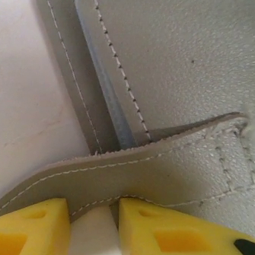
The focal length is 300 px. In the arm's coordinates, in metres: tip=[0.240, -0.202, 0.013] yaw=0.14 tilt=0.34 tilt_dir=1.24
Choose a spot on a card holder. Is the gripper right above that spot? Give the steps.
Card holder: at (186, 32)
Going straight down, the gripper lands at: (92, 211)
Error right in the image ≈ 0.023 m
Error up in the image ≈ 0.053 m
Image right, in the arm's axes = (cos(yaw), sin(yaw)) = (cos(0.14), sin(0.14)) = (0.990, 0.140)
Image up, in the arm's axes = (-sin(yaw), cos(yaw)) = (-0.140, 0.990)
Move = error right × image right + error up × image up = 0.023 × (0.990, 0.140) + 0.053 × (-0.140, 0.990) = (0.015, 0.056) m
Target = tip + move = (0.240, -0.202) + (0.015, 0.056) = (0.255, -0.146) m
Distance to move = √(0.015² + 0.056²) = 0.058 m
Lined up (within 0.02 m)? 0.058 ≥ 0.02, so no
